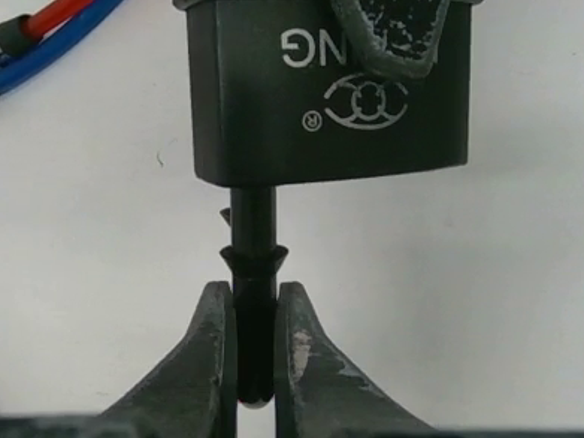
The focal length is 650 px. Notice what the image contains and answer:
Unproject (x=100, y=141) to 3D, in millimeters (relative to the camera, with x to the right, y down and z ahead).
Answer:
(-109, -44, 364)

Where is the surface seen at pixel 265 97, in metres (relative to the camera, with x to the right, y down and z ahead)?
(-0.005, -0.020, 0.106)

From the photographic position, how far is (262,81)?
0.346 feet

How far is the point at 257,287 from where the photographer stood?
0.120 meters

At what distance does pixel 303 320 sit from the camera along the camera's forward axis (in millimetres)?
116

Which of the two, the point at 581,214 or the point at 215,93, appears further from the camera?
the point at 581,214

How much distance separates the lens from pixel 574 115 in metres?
0.232

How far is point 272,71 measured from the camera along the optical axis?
0.105m

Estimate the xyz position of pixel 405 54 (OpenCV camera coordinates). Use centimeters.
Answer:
(1.8, -2.6, 10.2)

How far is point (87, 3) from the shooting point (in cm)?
37.8

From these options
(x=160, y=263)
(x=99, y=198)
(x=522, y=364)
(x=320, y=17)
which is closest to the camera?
(x=320, y=17)

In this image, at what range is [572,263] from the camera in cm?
22.2

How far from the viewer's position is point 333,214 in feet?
0.901

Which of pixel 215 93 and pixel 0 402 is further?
pixel 0 402

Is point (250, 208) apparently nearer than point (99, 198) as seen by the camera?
Yes

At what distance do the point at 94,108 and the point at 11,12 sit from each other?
0.444ft

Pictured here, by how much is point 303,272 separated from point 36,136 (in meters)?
0.218

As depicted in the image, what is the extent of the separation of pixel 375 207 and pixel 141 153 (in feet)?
0.468

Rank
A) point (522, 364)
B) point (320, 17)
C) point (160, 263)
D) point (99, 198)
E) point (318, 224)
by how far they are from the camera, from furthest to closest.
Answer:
point (99, 198) → point (160, 263) → point (318, 224) → point (522, 364) → point (320, 17)

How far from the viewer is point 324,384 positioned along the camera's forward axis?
0.088 m

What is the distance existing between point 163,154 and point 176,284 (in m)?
0.070

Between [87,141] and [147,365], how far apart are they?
0.458 ft

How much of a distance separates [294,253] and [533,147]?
0.105 meters
